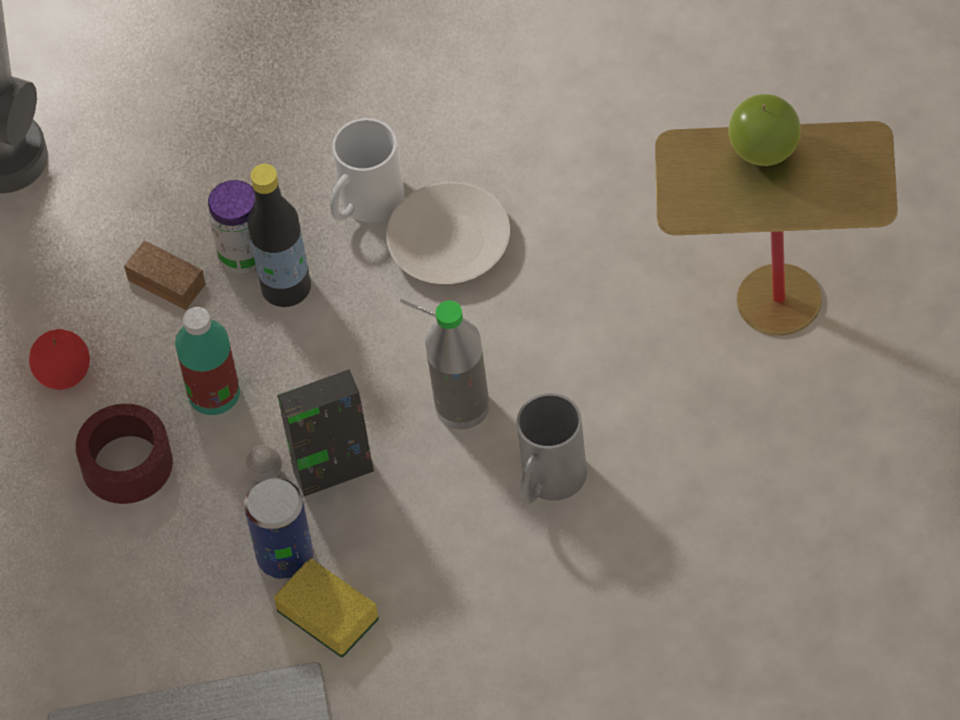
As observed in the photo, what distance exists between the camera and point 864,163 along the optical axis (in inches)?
192.54

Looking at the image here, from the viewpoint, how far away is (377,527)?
4.98 metres

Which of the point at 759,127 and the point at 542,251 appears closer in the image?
the point at 759,127

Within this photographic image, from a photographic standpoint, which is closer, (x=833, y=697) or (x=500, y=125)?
(x=833, y=697)

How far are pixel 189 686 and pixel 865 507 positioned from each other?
791 mm

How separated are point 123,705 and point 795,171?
3.154 feet

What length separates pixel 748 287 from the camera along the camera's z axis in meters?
5.11

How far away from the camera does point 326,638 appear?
4877 millimetres

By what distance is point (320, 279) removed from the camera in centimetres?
517.0

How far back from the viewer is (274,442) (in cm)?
505.1

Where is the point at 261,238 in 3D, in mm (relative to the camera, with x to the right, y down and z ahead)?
(-253, -140, 5037)

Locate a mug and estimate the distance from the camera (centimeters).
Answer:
(366,171), 511.9 centimeters

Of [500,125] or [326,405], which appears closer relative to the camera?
[326,405]

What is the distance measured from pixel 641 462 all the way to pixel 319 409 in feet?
1.28

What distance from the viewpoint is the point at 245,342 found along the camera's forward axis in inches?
201.94

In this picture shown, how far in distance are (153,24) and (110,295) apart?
0.40 m

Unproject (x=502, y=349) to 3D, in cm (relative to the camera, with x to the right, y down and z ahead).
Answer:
(2.6, -1.2, 509.7)

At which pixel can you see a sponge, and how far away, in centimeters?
(326, 607), 488.8 centimeters

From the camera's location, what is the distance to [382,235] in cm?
519.7
